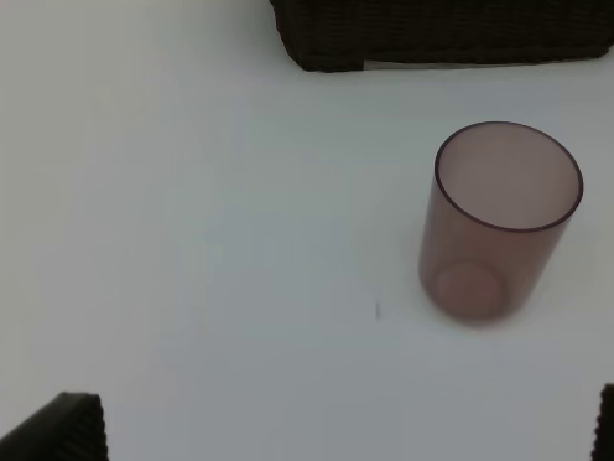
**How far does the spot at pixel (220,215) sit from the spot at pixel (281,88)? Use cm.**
Around 11.6 cm, point to point.

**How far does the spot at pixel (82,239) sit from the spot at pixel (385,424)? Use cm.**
Around 20.2 cm, point to point.

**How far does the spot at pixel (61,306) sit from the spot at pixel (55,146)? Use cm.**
Around 11.9 cm, point to point.

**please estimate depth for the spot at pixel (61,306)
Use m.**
0.411 m or so.

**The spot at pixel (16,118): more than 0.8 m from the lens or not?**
Nope

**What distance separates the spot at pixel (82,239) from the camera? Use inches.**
The depth is 17.2 in.

